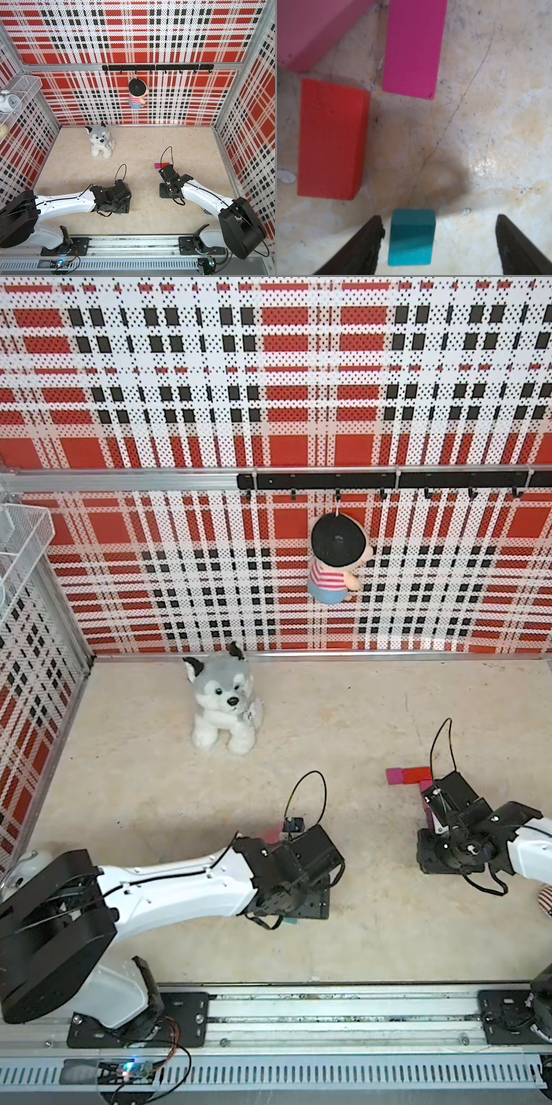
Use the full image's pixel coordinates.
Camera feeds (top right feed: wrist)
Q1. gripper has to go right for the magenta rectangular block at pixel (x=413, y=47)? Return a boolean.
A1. false

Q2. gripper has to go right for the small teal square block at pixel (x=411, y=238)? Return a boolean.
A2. false

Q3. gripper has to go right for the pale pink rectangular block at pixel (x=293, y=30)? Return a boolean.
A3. false

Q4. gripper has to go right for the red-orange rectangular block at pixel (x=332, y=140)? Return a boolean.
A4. false

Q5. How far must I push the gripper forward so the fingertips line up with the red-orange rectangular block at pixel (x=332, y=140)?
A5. approximately 0.4 inches

